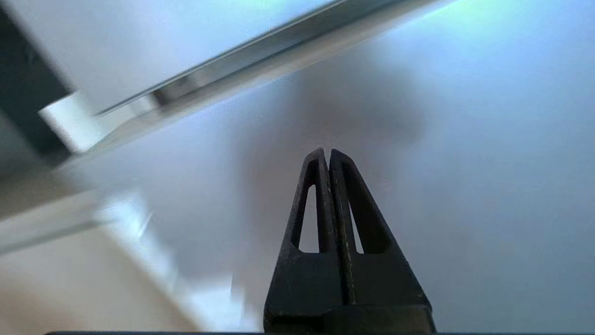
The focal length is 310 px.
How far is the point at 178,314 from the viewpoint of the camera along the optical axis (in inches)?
16.20

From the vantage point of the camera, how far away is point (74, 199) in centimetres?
34.1

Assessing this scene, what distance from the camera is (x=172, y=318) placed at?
420mm

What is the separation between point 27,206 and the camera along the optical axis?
347mm
